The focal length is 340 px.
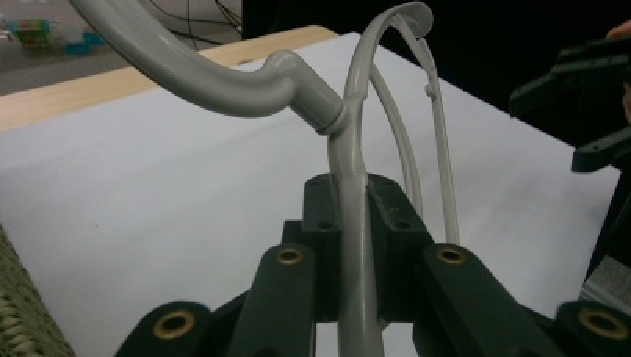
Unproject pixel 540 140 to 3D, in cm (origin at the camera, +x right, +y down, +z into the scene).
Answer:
(35.0, -6.0, 51.7)

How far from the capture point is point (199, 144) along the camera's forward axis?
37.4 cm

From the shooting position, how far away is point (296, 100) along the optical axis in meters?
0.091

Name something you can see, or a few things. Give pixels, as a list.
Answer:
- grey hanger (353,249)

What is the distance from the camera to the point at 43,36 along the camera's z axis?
1567 millimetres

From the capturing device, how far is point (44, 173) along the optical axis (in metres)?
0.313

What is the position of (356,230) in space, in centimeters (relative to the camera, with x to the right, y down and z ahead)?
(1.1, 1.4, 8.8)

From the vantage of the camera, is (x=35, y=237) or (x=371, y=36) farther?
(x=35, y=237)

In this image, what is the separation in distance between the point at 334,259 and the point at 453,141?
17.27 inches

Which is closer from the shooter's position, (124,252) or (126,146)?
(124,252)

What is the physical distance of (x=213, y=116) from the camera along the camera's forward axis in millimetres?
413

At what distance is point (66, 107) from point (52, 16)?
73.31 inches

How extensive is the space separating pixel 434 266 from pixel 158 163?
0.335 m

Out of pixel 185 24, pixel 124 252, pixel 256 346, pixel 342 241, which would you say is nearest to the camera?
pixel 256 346

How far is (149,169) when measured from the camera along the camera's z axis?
33.8cm

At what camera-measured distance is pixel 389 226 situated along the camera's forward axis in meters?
0.076

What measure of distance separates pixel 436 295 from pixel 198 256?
0.254m

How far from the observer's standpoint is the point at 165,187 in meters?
0.326
